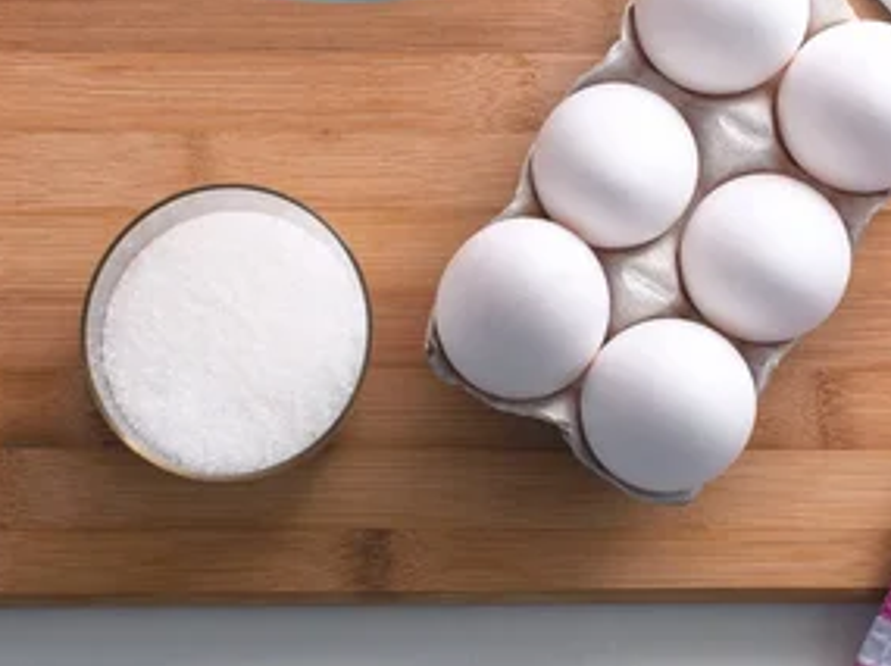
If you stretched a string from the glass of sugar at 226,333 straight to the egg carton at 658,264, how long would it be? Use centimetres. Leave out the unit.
11.4

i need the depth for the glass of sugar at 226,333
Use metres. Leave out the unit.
0.715

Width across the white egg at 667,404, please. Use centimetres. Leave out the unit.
4.4

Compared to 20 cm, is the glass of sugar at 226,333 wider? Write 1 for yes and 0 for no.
0

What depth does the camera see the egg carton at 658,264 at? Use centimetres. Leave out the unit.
71.0

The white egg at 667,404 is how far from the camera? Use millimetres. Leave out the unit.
678

